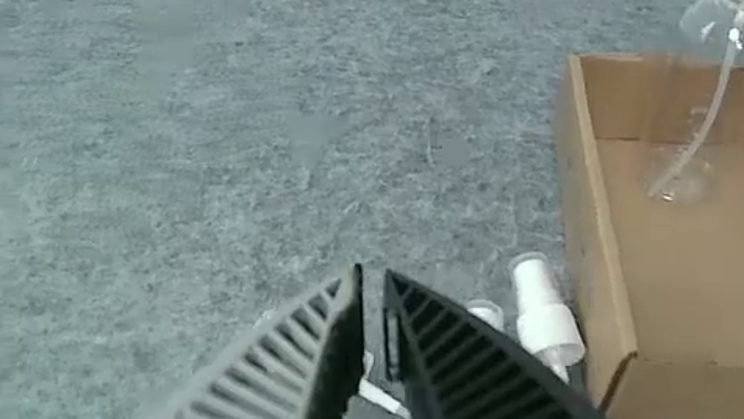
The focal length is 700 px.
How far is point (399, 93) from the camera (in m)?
0.388
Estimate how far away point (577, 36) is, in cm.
43.4
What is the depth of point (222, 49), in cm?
41.0
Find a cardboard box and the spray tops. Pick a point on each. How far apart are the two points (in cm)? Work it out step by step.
Cardboard box: pixel (596, 260), depth ≈ 25.5 cm
Spray tops: pixel (544, 315), depth ≈ 26.3 cm
Offset in the image plane ≈ 2.8 cm
Depth offset = 26.3 − 25.5 = 0.8 cm
Straight-line distance = √(offset in the image plane² + depth offset²) = √(2.8² + 0.8²) = 2.9 cm
